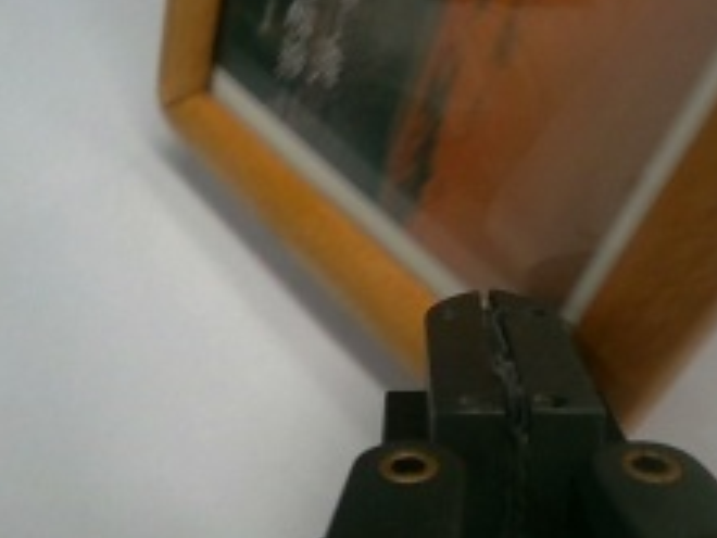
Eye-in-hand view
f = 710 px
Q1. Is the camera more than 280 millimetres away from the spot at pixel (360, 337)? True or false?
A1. False.

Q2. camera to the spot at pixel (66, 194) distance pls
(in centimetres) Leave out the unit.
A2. 16.8

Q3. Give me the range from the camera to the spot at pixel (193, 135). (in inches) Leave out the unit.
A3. 6.1

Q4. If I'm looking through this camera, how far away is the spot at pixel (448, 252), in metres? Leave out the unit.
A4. 0.104

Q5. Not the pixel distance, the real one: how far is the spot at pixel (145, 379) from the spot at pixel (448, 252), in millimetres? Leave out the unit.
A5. 68

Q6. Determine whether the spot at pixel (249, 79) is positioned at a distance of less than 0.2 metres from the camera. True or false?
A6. True.

